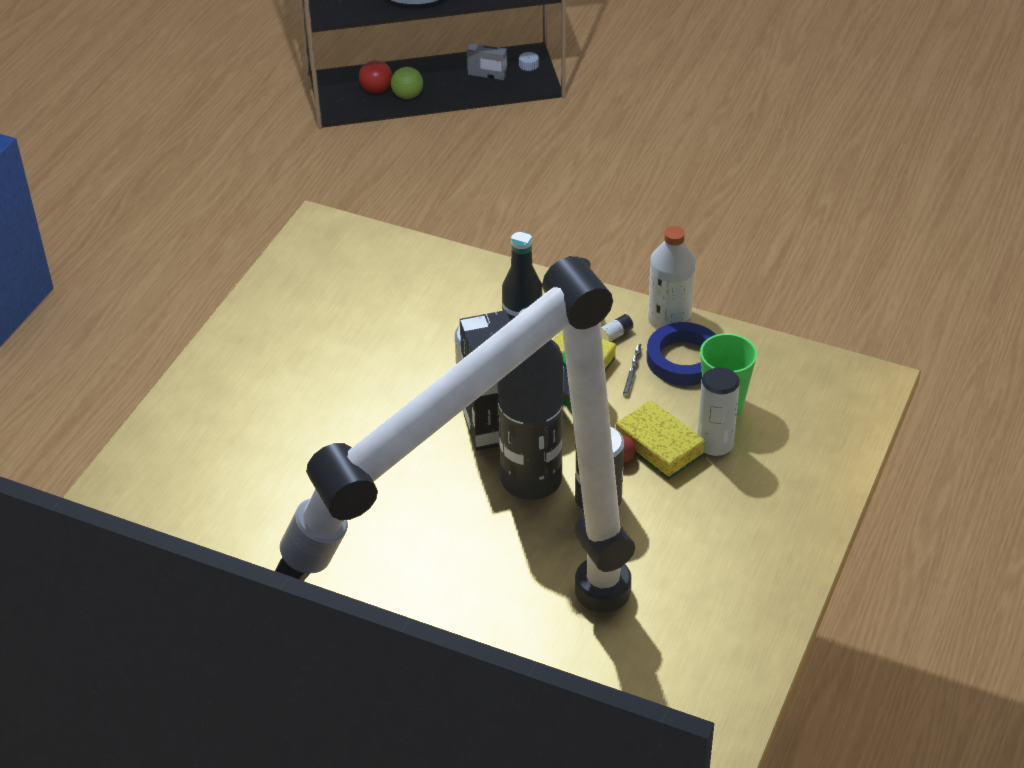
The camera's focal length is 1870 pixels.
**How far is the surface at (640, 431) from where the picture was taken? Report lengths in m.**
2.68

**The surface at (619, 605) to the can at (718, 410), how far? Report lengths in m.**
0.32

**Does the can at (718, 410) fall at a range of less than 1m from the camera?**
No.

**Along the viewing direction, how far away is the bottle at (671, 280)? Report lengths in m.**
2.80

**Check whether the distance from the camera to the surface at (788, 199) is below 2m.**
No.

